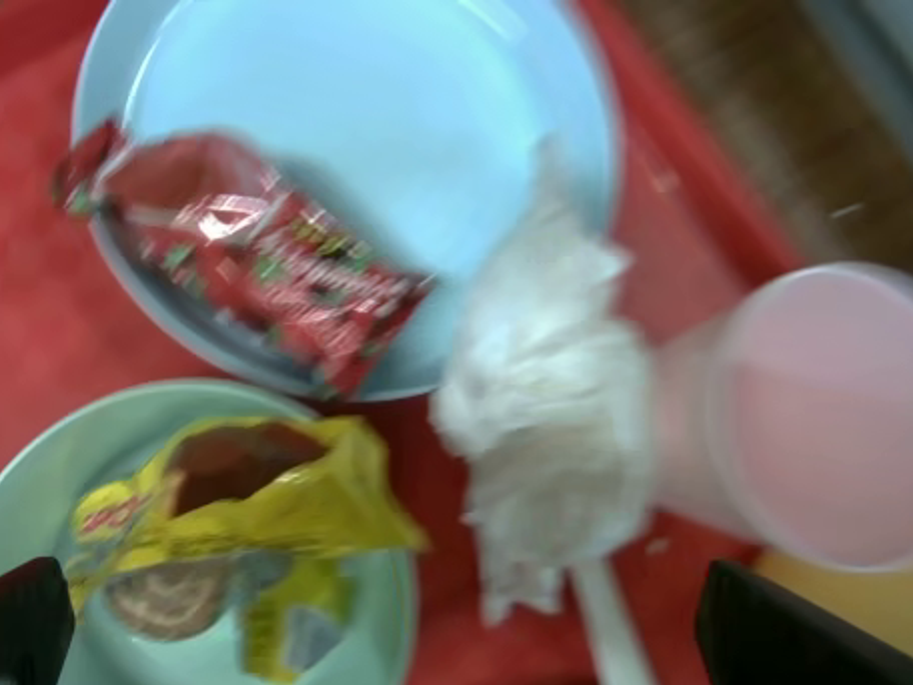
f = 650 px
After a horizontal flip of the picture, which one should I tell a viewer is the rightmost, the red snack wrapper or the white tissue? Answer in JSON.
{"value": "the red snack wrapper"}
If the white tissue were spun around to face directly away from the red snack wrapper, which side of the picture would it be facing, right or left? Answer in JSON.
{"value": "right"}
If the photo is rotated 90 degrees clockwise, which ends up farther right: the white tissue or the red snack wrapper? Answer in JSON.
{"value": "the red snack wrapper"}
